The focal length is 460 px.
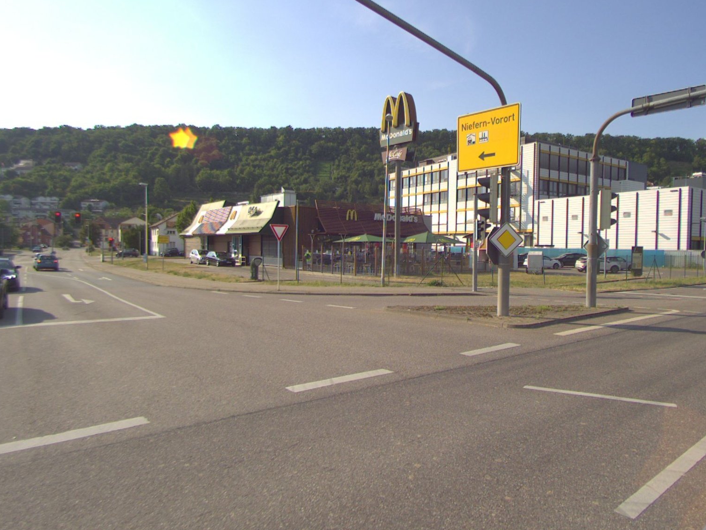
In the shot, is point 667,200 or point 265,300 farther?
point 667,200

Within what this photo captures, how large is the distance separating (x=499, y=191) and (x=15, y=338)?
75192 mm

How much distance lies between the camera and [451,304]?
15.2 m

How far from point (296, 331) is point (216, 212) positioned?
4573cm

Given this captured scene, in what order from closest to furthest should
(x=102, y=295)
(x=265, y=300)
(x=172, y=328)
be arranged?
(x=172, y=328), (x=265, y=300), (x=102, y=295)

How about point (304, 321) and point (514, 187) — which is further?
point (514, 187)

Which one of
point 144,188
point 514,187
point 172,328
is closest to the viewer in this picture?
point 172,328

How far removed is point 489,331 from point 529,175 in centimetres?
6809

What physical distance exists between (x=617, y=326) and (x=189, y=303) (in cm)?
1310

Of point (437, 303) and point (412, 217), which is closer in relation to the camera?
point (437, 303)

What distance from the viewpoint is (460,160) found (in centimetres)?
1186

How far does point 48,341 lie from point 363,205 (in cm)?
3621

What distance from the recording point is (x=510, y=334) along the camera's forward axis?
8.81 m

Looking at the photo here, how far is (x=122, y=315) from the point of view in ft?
41.6

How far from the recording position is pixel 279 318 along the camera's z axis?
11.9 metres

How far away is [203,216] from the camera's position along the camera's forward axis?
55861mm

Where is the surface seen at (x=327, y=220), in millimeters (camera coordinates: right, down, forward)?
(-2193, -3764, 40569)

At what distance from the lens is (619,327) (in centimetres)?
966

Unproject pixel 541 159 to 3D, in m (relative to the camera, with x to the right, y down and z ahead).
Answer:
(29.53, -15.79, 70.51)

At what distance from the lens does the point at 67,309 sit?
14.2 m

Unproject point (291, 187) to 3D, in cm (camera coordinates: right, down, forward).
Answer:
(-614, -756, 4687)

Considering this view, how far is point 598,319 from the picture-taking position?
11039 millimetres

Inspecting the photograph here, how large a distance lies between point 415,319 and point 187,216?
2951 inches
